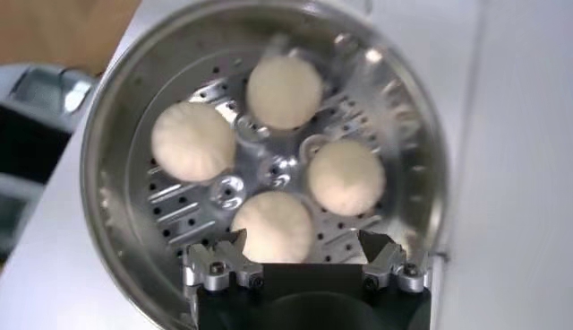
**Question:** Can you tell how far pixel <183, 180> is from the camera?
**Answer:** Its depth is about 27.4 cm.

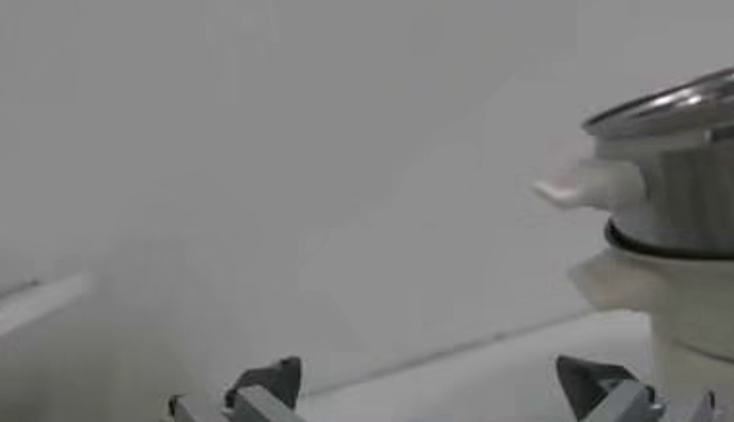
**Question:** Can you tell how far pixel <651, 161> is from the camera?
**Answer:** Its depth is about 30.7 cm.

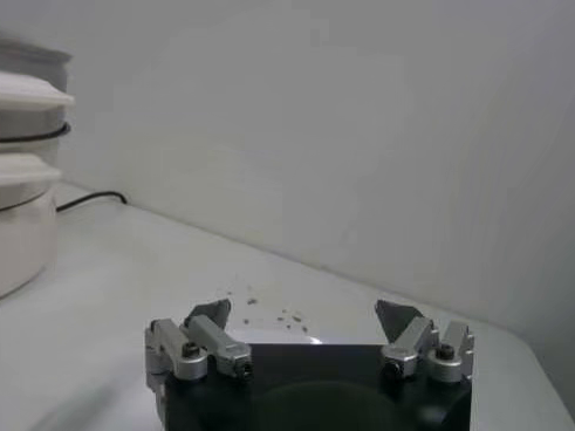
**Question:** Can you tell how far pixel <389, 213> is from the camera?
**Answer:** Its depth is about 51.7 cm.

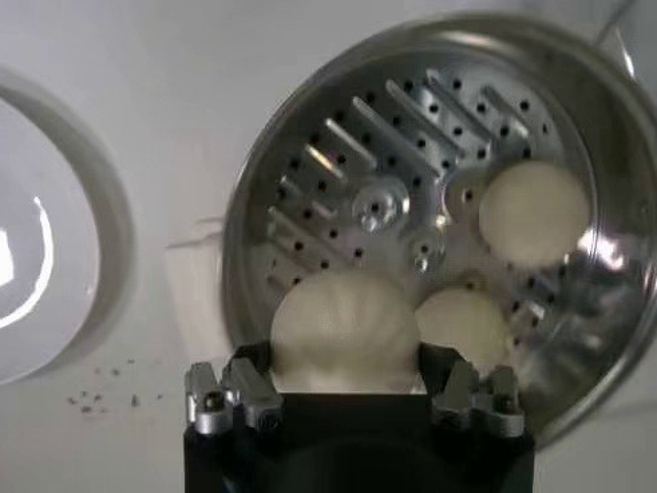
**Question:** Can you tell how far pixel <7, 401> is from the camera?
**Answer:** Its depth is about 48.4 cm.

